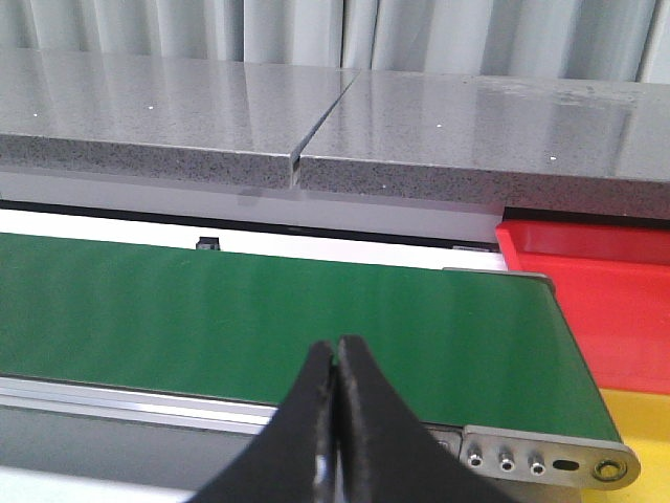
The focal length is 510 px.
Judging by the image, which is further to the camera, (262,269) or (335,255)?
(335,255)

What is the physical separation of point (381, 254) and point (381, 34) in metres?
0.67

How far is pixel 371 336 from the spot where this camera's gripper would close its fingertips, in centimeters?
19.2

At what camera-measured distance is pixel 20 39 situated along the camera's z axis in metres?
1.25

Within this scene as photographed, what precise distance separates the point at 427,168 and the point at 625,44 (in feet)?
2.46

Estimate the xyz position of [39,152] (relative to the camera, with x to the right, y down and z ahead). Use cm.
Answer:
(-33.3, -9.8, 57.6)

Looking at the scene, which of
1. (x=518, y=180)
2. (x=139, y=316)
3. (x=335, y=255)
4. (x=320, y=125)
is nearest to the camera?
(x=139, y=316)

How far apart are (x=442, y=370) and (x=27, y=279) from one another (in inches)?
10.91

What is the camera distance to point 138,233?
570 millimetres

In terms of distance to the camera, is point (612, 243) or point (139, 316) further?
point (612, 243)

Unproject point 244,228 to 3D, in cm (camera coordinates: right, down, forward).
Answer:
(-10.9, -1.3, 59.2)

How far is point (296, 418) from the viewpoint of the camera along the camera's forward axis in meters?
0.08

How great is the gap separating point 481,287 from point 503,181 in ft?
0.62

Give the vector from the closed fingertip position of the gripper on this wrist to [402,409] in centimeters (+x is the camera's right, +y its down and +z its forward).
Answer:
(1.0, -0.4, -3.4)

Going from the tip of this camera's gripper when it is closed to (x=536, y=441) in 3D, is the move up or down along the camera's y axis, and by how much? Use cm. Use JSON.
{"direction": "down", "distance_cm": 6.2}

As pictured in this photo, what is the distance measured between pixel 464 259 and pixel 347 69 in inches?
25.65

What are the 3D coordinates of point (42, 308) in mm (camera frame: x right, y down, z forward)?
(-183, 42, 320)

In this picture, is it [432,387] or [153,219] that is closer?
[432,387]

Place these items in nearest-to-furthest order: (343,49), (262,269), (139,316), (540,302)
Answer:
(139,316), (540,302), (262,269), (343,49)

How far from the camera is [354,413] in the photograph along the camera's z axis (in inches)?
3.29

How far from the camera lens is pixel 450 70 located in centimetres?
109.9

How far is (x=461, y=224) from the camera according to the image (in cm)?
55.2

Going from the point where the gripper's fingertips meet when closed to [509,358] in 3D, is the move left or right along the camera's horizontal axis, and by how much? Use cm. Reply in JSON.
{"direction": "right", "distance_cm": 9.6}

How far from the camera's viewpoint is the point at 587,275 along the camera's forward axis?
51.4 centimetres

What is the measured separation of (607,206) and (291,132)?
1.143ft

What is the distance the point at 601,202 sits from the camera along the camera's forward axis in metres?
0.50

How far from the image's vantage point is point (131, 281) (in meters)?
0.35
